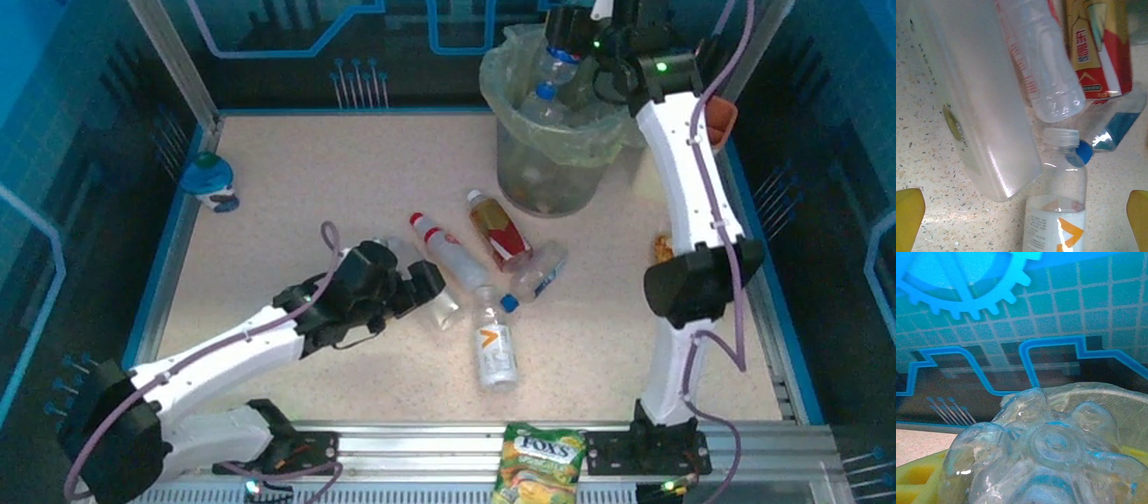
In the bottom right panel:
The distance between the camera and point [1032, 335] comes out to 341 millimetres.
In this image, the depth of point [1082, 388] is roughly 256 millimetres.
In this image, the depth of point [907, 431] is roughly 713 millimetres.
Of point [899, 282] and point [1065, 383], the one farther from the camera is point [1065, 383].
From where the picture was taken, point [938, 295] is about 331 millimetres away.
